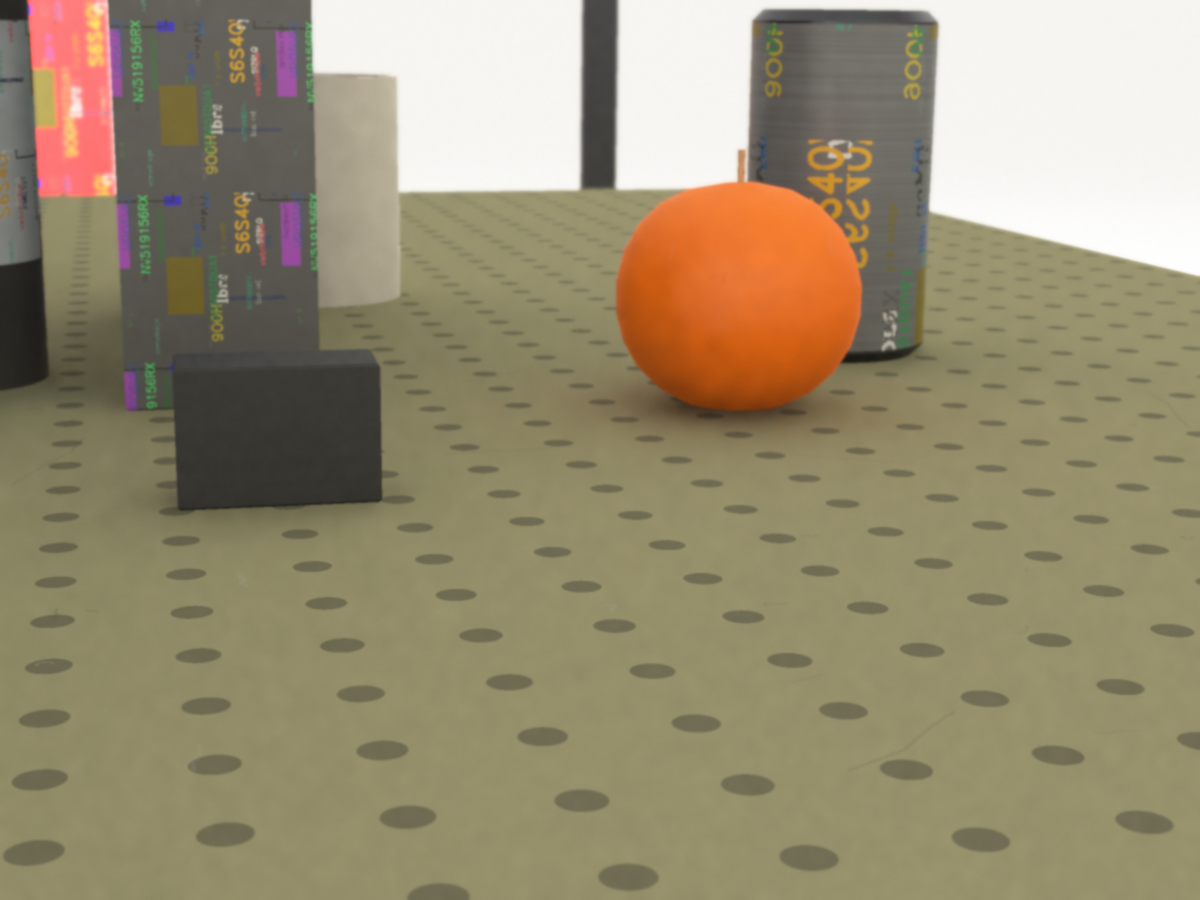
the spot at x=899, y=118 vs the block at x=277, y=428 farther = the spot at x=899, y=118
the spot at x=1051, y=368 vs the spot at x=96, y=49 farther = the spot at x=96, y=49
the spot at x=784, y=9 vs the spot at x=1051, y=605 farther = the spot at x=784, y=9
